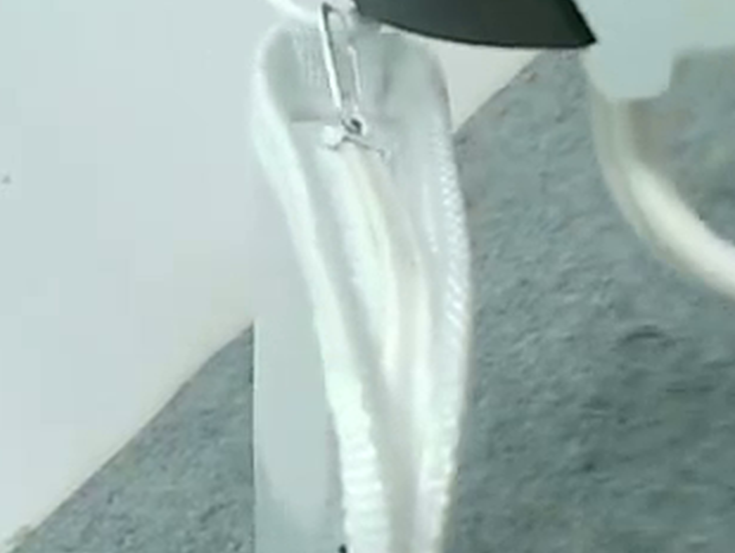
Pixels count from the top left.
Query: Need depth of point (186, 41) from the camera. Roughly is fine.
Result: About 51 cm.
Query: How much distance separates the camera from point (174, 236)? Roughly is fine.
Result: About 52 cm.
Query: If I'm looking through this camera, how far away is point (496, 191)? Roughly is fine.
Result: About 41 cm.
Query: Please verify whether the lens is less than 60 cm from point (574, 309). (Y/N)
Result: Y.
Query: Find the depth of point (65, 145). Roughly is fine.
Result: About 48 cm.
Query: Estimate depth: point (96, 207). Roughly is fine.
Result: About 49 cm.
